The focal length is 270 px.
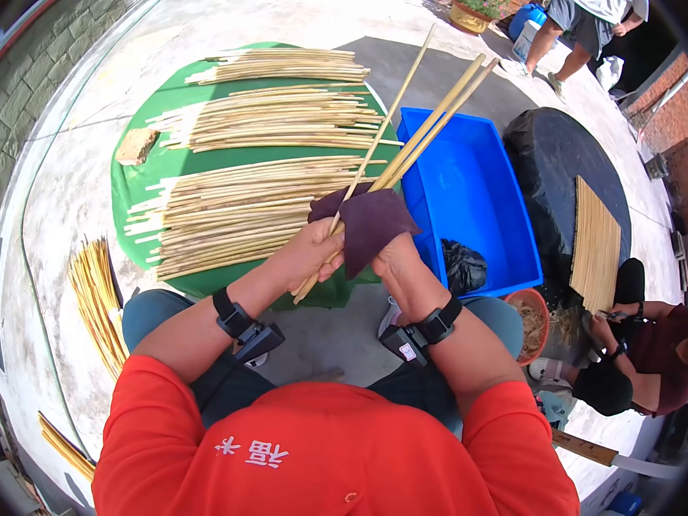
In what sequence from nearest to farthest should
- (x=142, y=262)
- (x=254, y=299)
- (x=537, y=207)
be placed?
(x=254, y=299) < (x=142, y=262) < (x=537, y=207)

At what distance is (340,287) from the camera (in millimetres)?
718

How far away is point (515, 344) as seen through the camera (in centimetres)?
32.5

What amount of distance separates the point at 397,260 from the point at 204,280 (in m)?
0.452

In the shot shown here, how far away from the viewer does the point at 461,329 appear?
28.9 centimetres

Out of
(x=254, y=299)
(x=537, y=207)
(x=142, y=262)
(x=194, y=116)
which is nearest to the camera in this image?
(x=254, y=299)

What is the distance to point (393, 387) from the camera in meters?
0.382

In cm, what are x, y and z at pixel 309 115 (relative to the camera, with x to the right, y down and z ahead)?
(-9.2, -38.9, 64.2)

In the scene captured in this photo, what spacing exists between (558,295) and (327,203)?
42.60 inches

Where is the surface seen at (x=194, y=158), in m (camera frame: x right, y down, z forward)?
(-0.395, -0.266, 0.586)

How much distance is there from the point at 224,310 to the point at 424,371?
11.15 inches

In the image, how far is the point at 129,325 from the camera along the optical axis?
11.21 inches

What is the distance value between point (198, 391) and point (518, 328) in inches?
18.77

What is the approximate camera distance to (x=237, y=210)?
54.5 centimetres

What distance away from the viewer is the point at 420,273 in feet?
1.016

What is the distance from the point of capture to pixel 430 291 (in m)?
0.307

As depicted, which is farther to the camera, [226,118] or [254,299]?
[226,118]

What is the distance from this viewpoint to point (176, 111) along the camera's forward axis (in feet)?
1.969

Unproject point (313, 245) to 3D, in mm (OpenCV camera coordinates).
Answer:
(-38, -16, 326)

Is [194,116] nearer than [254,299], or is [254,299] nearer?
[254,299]

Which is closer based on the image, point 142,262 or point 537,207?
point 142,262

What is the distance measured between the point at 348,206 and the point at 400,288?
0.120 metres

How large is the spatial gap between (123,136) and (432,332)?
3.251ft
